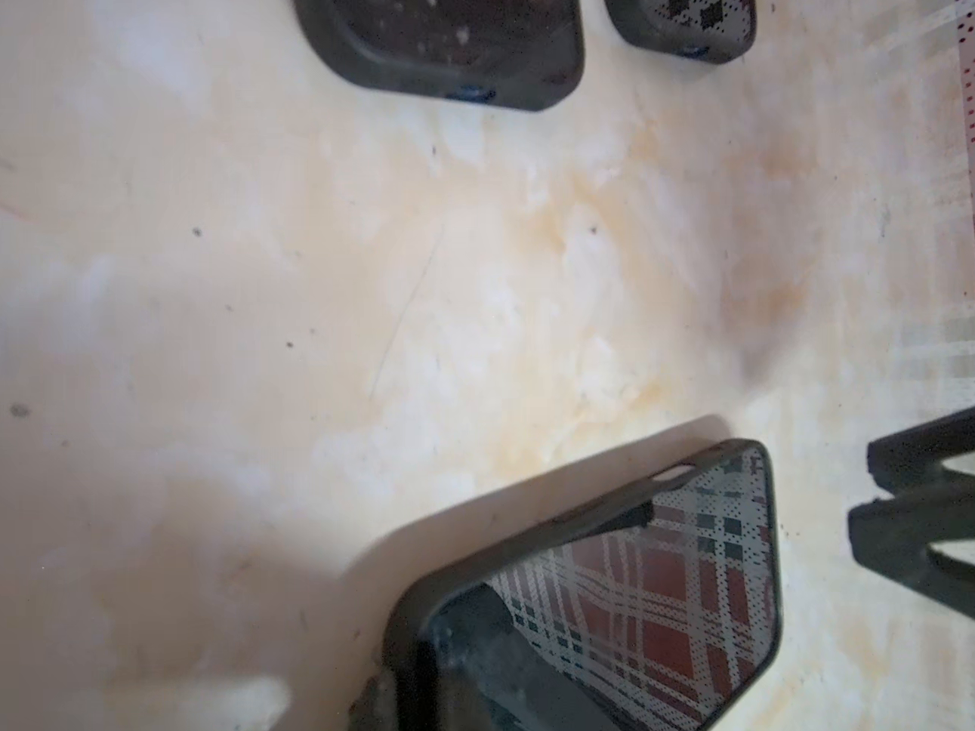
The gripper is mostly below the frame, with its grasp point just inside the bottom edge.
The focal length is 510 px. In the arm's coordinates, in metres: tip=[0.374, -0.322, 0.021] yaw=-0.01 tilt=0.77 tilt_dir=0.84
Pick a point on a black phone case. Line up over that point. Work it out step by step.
Black phone case: at (680, 9)
Going straight down, the gripper lands at: (409, 706)
Gap right in the image ≈ 0.091 m
Gap up in the image ≈ 0.166 m
Image right, in the arm's axes = (cos(yaw), sin(yaw)) = (cos(-0.01), sin(-0.01)) = (1.000, -0.010)
Image up, in the arm's axes = (-sin(yaw), cos(yaw)) = (0.010, 1.000)
Move = gap right × image right + gap up × image up = 0.091 × (1.000, -0.010) + 0.166 × (0.010, 1.000) = (0.093, 0.165) m
Goal = tip + move = (0.374, -0.322) + (0.093, 0.165) = (0.467, -0.157) m
Distance to move = √(0.093² + 0.165²) = 0.189 m
Lined up to begin with (within 0.02 m)? 0.189 ≥ 0.02, so no
